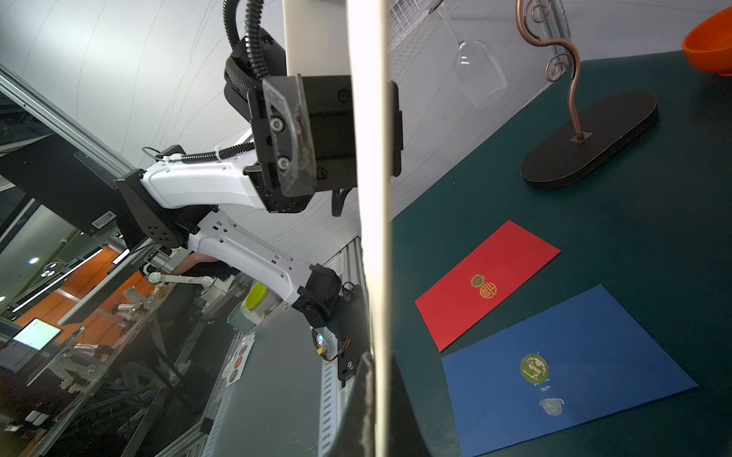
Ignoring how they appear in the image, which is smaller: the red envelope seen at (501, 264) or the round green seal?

round green seal

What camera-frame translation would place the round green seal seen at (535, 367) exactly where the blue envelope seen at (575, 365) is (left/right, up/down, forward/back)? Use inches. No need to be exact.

1 right, then 1 up, then 1 back

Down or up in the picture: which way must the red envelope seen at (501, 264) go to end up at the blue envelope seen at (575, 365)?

down

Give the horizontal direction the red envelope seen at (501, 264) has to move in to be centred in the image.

left

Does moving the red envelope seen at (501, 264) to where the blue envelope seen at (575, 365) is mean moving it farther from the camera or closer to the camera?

closer

